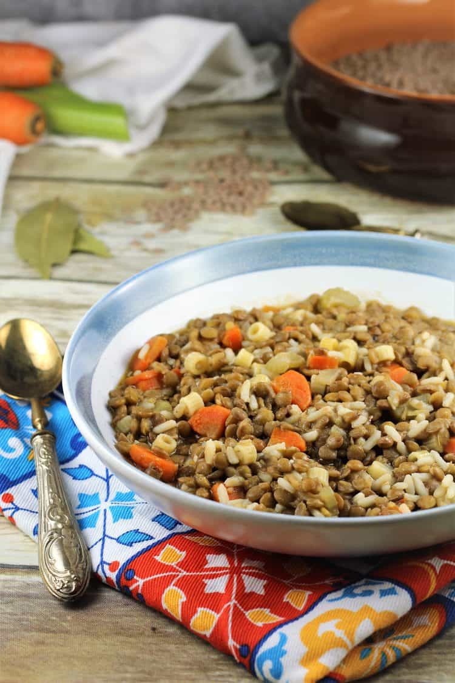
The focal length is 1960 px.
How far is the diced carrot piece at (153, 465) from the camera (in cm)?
88.8
